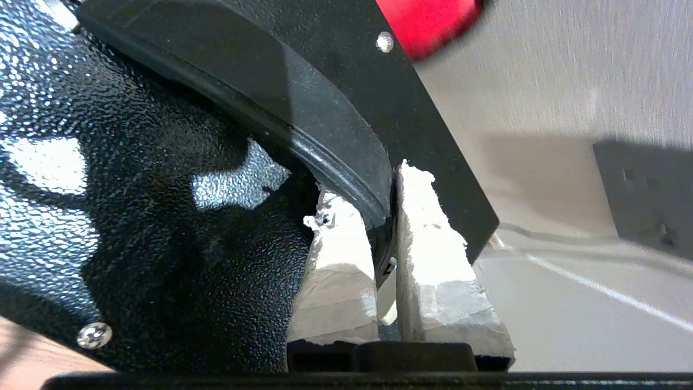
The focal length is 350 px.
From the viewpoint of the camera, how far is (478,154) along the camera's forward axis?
41.3 cm

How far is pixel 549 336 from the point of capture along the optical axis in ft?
1.867

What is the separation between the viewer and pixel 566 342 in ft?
1.797

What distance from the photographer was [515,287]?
25.67 inches

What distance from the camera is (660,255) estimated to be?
1.187 feet
